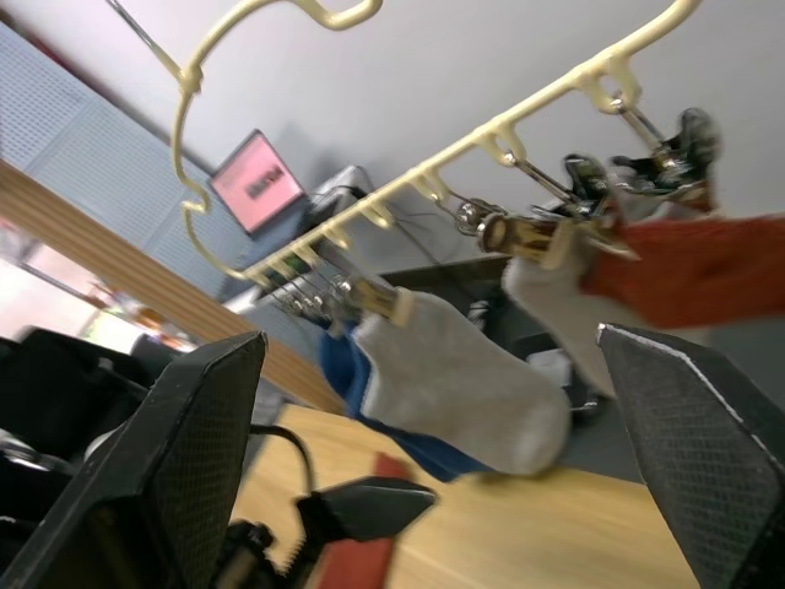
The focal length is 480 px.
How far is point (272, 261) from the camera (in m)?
0.302
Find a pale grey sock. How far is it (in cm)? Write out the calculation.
Location: (443, 383)
Edge pixels: (439, 437), (481, 332)
Apparent span = √((481 - 439)² + (437 - 332)²) = 113 px
Real span ≈ 7.8 cm
Depth = focal length × real span / apparent span = 480 × 7.8 / 113 = 33.1 cm
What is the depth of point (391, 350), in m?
0.293
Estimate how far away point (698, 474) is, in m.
0.072
